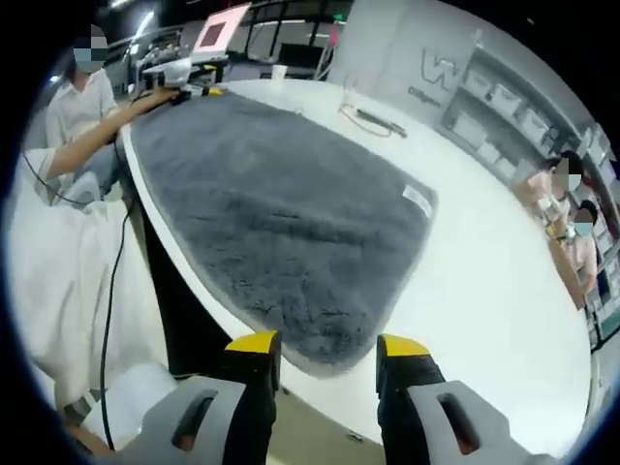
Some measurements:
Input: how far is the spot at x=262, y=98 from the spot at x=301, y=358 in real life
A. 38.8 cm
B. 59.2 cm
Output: B. 59.2 cm
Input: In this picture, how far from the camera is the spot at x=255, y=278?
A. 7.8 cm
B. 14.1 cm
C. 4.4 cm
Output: B. 14.1 cm
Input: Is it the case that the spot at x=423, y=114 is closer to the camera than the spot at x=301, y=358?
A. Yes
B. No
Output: B. No
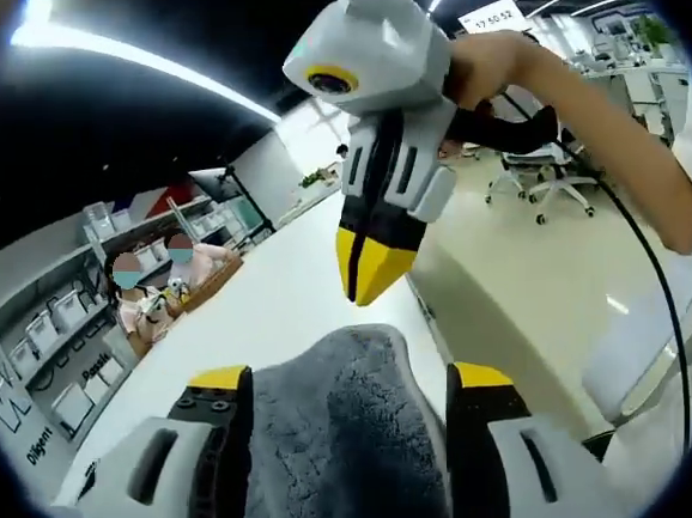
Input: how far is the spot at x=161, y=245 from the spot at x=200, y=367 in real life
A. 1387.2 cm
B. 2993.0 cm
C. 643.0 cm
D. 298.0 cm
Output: D. 298.0 cm
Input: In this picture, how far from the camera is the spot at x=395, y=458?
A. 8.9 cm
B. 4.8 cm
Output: A. 8.9 cm
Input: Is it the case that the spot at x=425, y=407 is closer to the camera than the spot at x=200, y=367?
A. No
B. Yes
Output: B. Yes
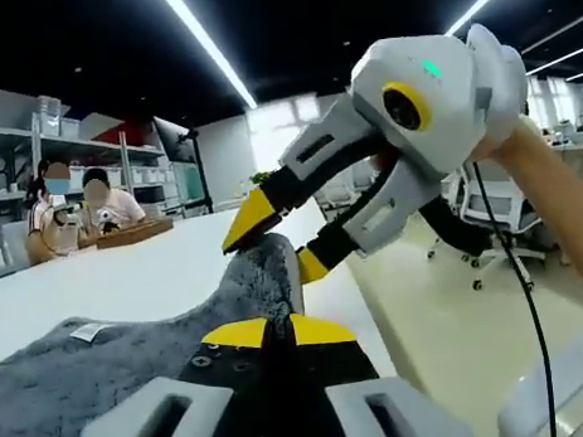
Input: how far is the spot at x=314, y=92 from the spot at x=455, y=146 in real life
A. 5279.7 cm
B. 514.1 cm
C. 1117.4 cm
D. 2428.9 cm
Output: B. 514.1 cm
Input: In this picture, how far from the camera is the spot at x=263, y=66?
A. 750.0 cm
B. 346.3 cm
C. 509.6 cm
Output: B. 346.3 cm
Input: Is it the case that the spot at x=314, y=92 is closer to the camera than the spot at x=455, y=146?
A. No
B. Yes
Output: A. No
